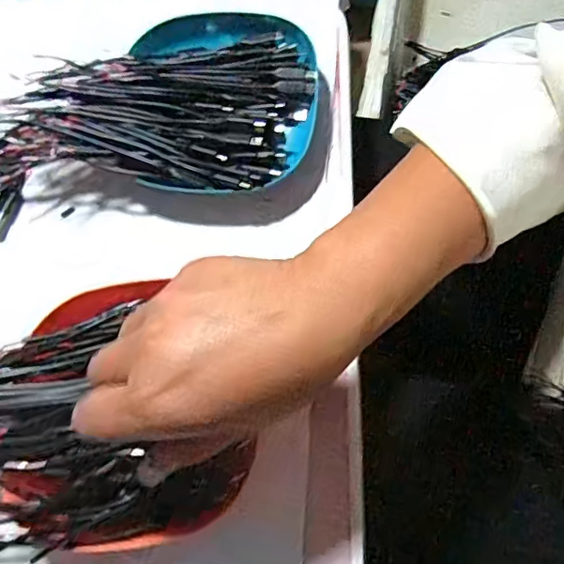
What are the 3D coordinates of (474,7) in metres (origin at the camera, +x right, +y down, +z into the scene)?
(0.312, -0.451, 0.812)

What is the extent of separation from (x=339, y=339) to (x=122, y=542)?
170mm

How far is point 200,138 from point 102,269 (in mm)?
111

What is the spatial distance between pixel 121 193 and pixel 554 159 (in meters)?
0.29

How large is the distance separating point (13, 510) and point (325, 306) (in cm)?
21.2

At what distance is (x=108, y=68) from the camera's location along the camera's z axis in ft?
1.27

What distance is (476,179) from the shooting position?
1.076 feet

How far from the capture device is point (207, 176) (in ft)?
1.22

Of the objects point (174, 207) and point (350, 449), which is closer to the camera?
point (350, 449)

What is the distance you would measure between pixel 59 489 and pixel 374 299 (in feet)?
0.67

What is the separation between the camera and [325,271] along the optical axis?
0.26 meters

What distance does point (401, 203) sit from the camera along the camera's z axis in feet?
0.87

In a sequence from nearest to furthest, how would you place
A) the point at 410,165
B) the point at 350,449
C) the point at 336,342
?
the point at 336,342 < the point at 410,165 < the point at 350,449

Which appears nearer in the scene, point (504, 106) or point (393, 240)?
point (393, 240)

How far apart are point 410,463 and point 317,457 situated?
0.15 metres

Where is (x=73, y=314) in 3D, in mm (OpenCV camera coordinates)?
(-115, 14, 371)

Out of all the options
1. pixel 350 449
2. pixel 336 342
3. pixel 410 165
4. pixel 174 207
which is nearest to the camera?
pixel 336 342

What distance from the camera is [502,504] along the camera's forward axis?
453mm

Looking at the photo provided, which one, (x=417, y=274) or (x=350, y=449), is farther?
(x=350, y=449)

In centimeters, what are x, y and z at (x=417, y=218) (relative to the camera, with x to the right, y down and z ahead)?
(6.5, -3.1, 25.8)

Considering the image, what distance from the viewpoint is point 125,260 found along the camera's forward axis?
41.3 cm

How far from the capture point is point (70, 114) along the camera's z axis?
38.1cm

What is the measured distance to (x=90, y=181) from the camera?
16.86 inches
